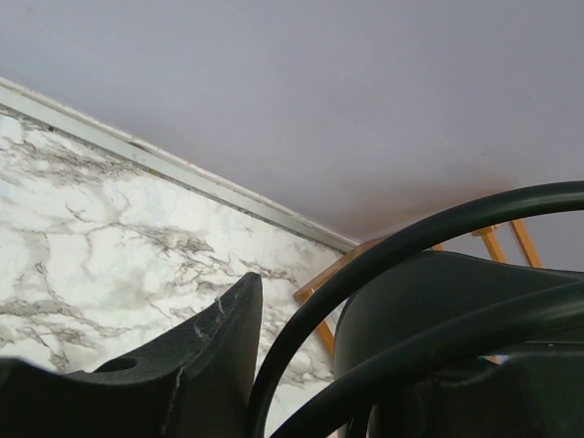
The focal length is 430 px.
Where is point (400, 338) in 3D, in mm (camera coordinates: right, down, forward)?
(22, 24, 85)

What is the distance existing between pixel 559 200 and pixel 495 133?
16.49 inches

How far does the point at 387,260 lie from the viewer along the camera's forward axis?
0.095 meters

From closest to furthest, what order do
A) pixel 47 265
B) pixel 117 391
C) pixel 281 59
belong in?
1. pixel 117 391
2. pixel 281 59
3. pixel 47 265

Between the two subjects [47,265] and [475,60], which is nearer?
[475,60]

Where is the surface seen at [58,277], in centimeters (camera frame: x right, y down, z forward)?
(-25.3, 6.4, 49.2)

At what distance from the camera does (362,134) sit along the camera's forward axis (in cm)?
50.0

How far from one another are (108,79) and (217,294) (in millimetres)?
292

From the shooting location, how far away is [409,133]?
48.1 centimetres

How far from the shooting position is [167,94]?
1.629 feet

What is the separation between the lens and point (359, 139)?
1.670ft

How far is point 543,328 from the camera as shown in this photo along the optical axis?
6.3cm

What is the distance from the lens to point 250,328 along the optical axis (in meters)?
0.118

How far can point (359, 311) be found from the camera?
98 mm

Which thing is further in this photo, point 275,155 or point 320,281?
point 320,281

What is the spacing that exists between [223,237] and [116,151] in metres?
0.176

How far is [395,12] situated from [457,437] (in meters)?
0.359

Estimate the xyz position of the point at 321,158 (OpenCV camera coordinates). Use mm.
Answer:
(40, -78, 564)

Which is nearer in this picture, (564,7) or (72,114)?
(564,7)

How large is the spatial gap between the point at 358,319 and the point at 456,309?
2.4 centimetres

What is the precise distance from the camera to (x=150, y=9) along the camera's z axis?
390 millimetres

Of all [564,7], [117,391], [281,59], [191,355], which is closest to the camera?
[117,391]

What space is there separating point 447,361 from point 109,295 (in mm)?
511
